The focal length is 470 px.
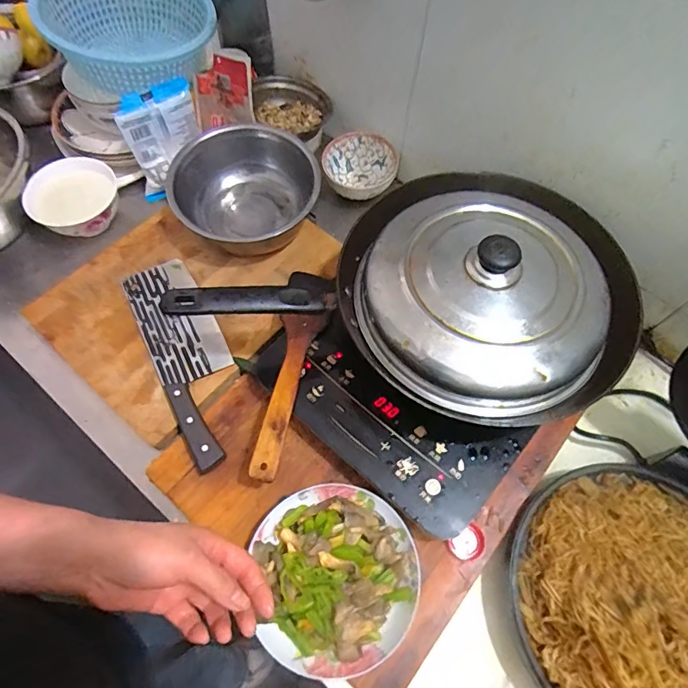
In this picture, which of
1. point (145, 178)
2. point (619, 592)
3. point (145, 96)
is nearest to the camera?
point (619, 592)

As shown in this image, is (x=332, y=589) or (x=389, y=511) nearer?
(x=332, y=589)

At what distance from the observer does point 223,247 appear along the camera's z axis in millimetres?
656

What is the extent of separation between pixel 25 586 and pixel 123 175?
0.645m

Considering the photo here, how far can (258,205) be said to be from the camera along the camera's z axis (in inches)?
27.96

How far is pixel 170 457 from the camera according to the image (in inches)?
21.87

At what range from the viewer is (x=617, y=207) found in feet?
1.805

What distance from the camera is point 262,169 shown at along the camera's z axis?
0.697m

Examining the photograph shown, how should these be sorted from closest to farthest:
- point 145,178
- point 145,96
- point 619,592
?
point 619,592 < point 145,96 < point 145,178

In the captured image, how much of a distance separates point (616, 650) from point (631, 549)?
0.096m

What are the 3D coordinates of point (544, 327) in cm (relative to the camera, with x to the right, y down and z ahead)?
(19.4, -1.6, 45.2)

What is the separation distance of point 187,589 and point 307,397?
22.8cm

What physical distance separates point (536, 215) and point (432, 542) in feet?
1.264

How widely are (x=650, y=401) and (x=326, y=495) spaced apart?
45.0 centimetres

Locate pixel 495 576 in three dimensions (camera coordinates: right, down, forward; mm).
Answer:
(177, 270, 541)

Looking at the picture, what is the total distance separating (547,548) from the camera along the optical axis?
0.499 meters

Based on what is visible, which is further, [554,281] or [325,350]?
[325,350]

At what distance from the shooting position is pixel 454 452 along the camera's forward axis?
1.683 feet

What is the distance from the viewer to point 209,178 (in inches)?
27.34

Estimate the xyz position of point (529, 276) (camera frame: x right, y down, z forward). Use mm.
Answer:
(187, -68, 470)

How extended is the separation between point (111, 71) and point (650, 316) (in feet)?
2.659

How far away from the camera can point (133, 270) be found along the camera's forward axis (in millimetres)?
664

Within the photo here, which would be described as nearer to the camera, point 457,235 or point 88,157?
point 457,235
